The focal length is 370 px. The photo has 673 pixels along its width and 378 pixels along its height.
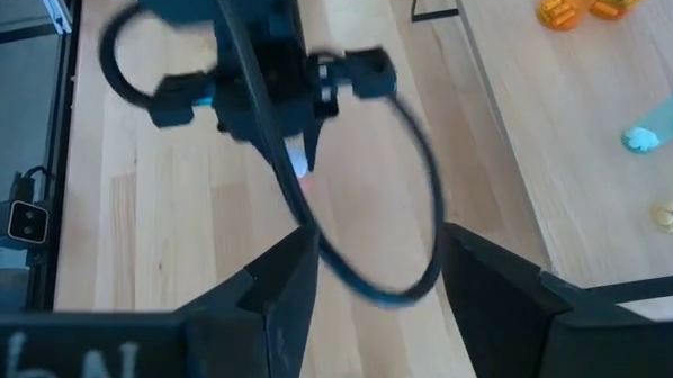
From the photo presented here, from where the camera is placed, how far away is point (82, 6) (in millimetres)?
575

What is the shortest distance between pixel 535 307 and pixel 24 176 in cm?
56.0

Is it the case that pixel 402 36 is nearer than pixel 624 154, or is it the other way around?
pixel 624 154

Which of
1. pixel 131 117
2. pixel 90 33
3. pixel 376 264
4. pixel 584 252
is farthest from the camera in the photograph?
pixel 90 33

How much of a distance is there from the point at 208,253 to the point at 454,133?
327 millimetres

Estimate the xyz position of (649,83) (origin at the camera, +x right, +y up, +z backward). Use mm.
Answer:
(260, 87, -293)

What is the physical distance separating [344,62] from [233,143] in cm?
25.2

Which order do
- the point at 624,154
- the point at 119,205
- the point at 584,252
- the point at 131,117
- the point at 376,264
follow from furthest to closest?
the point at 131,117 > the point at 119,205 > the point at 376,264 > the point at 624,154 > the point at 584,252

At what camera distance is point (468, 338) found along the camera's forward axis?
88 millimetres

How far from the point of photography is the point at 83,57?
53.6 centimetres

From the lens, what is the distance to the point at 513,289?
0.068 m

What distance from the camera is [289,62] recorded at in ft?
0.686

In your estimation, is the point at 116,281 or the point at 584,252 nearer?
the point at 584,252

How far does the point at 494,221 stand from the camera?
0.406 meters

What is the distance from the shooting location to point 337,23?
20.78 inches

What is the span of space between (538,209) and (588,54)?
0.156 metres

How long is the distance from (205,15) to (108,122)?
1.336 feet

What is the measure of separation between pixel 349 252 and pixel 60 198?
0.368 metres

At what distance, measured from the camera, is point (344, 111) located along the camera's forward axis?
472 millimetres

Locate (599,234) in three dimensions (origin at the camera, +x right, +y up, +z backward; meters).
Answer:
(0.186, -0.032, -0.252)

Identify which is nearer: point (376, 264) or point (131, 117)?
point (376, 264)

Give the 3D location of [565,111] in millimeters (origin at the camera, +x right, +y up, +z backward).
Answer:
(186, 63, -288)

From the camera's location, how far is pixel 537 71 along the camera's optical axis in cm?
30.4
